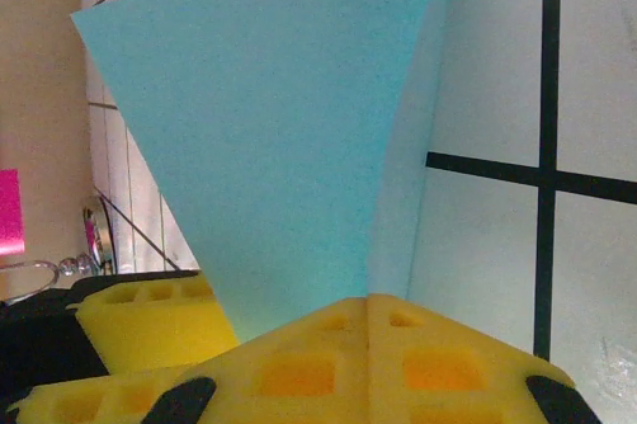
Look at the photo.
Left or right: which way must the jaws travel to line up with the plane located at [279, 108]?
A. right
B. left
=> B. left
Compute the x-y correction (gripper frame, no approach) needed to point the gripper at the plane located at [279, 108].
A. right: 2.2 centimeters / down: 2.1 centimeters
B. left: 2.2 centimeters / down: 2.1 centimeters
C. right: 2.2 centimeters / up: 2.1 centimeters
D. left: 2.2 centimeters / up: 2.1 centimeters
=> D. left: 2.2 centimeters / up: 2.1 centimeters
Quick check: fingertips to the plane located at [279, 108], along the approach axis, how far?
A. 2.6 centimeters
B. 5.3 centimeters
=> B. 5.3 centimeters
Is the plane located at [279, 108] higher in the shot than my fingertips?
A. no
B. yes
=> B. yes
